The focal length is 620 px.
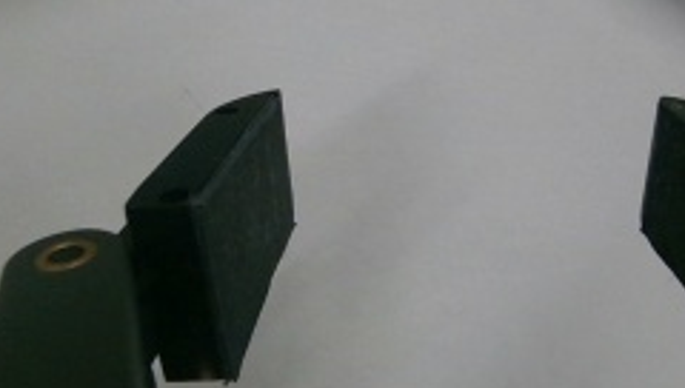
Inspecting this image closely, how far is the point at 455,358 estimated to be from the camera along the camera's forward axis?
5.96 inches

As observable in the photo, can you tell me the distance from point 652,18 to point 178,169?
8.03 inches

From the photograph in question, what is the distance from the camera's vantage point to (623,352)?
0.16m

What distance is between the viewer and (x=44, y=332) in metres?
0.07

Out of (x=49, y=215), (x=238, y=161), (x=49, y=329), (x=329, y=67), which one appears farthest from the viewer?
(x=329, y=67)

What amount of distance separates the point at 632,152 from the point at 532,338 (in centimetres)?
7.5

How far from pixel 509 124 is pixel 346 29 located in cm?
5.7

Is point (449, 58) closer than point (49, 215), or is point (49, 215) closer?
point (49, 215)

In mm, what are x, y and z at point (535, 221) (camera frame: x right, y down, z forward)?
(55, 8, 172)

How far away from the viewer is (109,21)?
0.552 feet

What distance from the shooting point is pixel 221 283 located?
82 millimetres

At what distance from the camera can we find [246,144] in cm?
9.2

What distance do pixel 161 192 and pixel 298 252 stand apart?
0.251 feet

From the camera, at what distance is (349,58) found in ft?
0.59

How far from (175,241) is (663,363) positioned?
0.14 m

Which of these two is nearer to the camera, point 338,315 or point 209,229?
point 209,229

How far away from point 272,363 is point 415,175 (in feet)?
0.20

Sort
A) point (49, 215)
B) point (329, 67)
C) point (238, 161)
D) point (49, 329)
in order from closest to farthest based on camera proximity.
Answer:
point (49, 329)
point (238, 161)
point (49, 215)
point (329, 67)

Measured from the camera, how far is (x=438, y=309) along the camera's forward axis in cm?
15.5

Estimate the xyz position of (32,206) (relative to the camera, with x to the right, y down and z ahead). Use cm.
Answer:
(-6.7, 0.2, 14.6)

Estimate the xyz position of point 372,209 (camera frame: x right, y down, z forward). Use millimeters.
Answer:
(8, 4, 163)

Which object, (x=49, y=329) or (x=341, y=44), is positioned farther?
(x=341, y=44)

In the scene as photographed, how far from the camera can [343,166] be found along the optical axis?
6.55 inches
